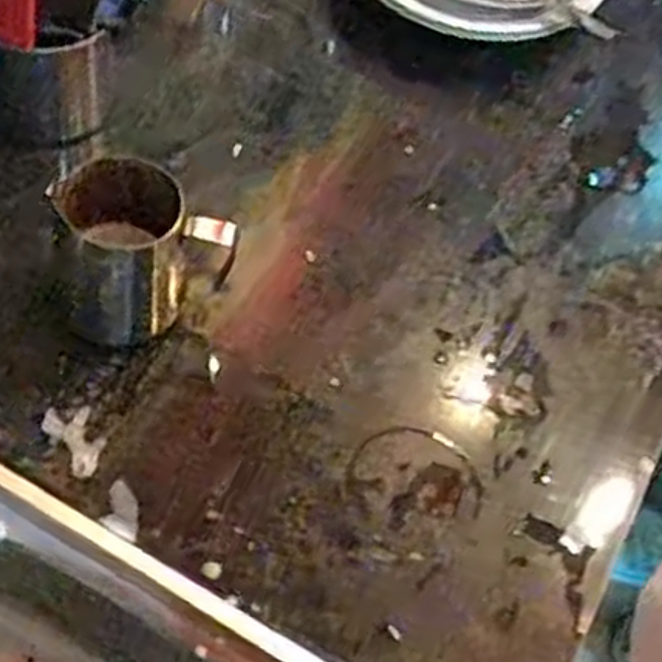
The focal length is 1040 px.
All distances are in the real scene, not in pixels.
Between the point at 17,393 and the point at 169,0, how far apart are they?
0.309 metres

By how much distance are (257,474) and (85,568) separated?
130 millimetres

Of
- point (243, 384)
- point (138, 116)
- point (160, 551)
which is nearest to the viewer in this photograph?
point (160, 551)

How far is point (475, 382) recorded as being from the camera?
0.756 m

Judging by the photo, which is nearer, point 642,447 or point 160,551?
point 160,551

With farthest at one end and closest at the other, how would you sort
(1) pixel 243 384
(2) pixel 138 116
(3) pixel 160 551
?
1. (2) pixel 138 116
2. (1) pixel 243 384
3. (3) pixel 160 551

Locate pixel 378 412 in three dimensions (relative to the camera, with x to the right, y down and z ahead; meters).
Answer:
(0.030, 0.056, 0.729)

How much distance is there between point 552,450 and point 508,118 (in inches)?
11.63

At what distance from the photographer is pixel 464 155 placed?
0.862 metres

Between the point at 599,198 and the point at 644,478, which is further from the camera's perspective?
the point at 599,198

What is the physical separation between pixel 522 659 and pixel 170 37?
493mm

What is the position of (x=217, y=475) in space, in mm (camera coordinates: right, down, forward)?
(-75, 95, 681)

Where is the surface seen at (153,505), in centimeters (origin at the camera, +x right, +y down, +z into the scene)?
(-11.4, 11.3, 66.2)

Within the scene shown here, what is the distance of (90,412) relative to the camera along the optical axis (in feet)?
2.247

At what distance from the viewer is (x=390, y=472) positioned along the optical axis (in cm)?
70.9

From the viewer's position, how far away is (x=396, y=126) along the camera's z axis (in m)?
0.858

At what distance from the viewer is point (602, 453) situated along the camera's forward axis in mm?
745

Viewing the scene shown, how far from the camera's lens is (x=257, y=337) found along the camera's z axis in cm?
74.0

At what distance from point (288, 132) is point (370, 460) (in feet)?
0.913

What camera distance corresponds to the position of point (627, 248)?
84.7 cm

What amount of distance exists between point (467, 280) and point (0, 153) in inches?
14.45

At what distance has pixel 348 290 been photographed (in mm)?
777
